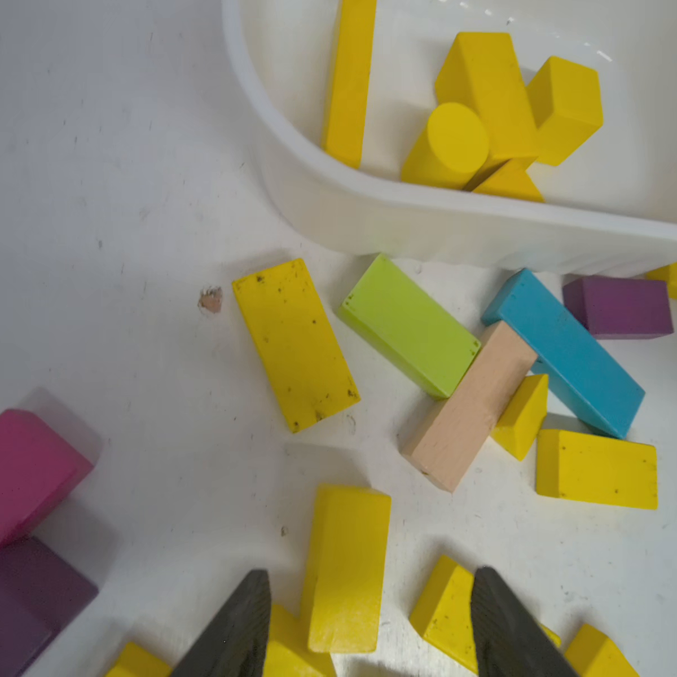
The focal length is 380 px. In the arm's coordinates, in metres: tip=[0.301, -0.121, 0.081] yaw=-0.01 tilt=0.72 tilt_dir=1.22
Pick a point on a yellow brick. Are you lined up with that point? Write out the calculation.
Yellow brick: pixel (347, 562)
Spot straight below the gripper: (304, 521)
Offset right in the picture ≈ 0.014 m
Offset up in the picture ≈ -0.013 m
Picture right, in the arm's axes = (cos(yaw), sin(yaw)) = (cos(-0.01), sin(-0.01)) = (1.000, -0.010)
Picture up, in the arm's axes = (-sin(yaw), cos(yaw)) = (0.010, 1.000)
Move = offset right * picture right + offset up * picture up = 0.014 * (1.000, -0.010) + (-0.013) * (0.010, 1.000) = (0.014, -0.013) m
Target = tip + move = (0.301, -0.121) + (0.014, -0.013) = (0.315, -0.134) m
Distance to move = sqrt(0.014^2 + (-0.013)^2) = 0.019 m
Lined up (within 0.02 m)? 0.019 < 0.02, so yes
